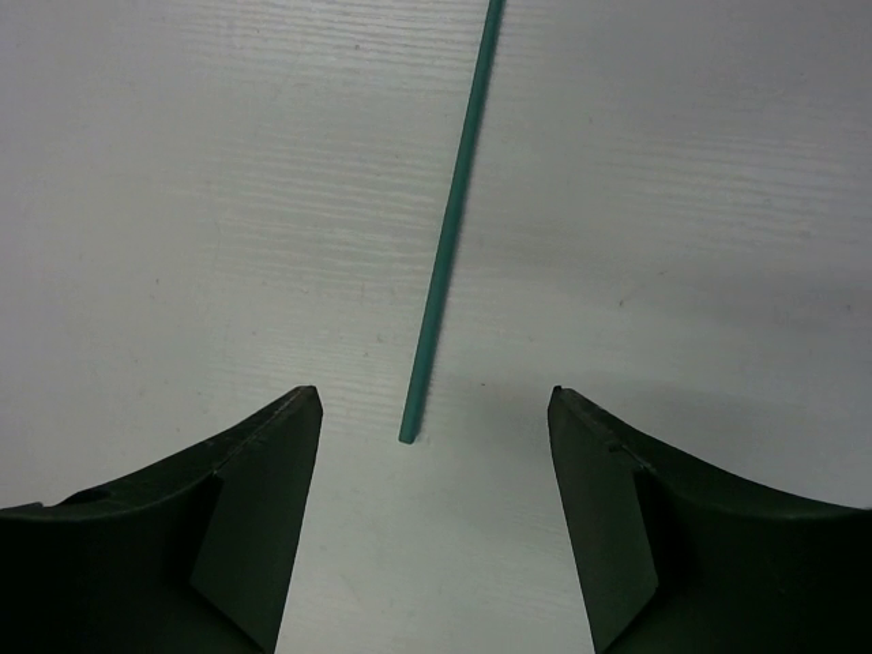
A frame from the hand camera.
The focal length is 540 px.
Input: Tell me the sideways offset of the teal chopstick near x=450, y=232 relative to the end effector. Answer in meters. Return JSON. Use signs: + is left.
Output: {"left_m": -0.007}
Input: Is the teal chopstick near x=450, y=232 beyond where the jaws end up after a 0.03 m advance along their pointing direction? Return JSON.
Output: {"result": true}
